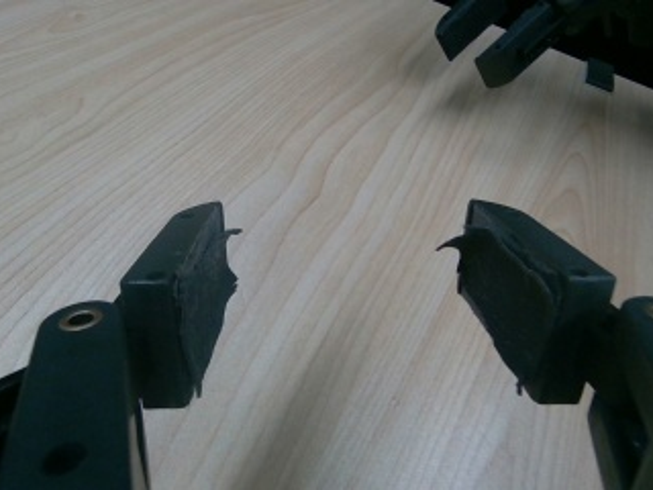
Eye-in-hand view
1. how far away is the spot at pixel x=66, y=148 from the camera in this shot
~0.190 m
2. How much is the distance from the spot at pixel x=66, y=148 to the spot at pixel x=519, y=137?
~0.248 m
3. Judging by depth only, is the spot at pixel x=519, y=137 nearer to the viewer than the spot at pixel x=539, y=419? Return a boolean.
False
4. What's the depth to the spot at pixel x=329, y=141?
~0.231 m
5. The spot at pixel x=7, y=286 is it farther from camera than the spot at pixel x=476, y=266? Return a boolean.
True
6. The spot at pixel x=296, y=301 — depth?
~0.164 m
